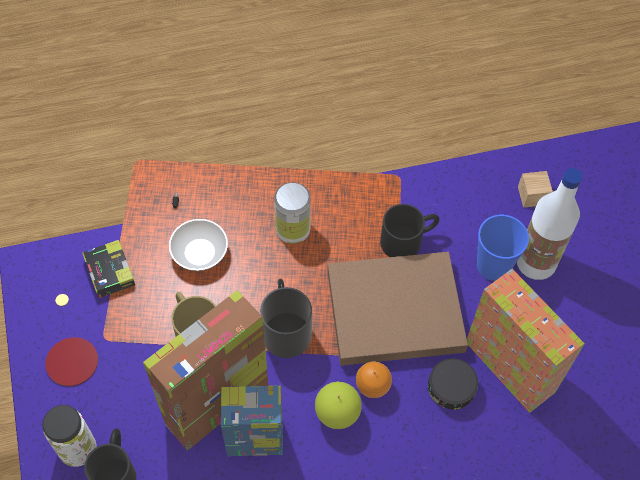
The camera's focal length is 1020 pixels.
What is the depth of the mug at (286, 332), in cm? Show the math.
True size ≈ 12.7 cm
Opposite edges: (286, 287), (286, 357)
Size in pixels = 357 - 287 = 70 px
Distance = focal length * true size / size in pixels = 1020 * 12.7 / 70 = 185.1 cm
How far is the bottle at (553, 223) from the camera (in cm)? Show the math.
True size ≈ 7.3 cm
Opposite edges: (533, 214), (572, 232)
Size in pixels = sqrt((572 - 533)^2 + (232 - 214)^2) = 43 px
Distance = focal length * true size / size in pixels = 1020 * 7.3 / 43 = 173.2 cm
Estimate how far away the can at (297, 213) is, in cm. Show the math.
True size ≈ 6.2 cm
Opposite edges: (275, 213), (309, 213)
Size in pixels = 309 - 275 = 34 px
Distance = focal length * true size / size in pixels = 1020 * 6.2 / 34 = 186.0 cm
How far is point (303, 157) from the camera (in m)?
2.791
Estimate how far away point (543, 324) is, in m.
1.632
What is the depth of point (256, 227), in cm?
196.3
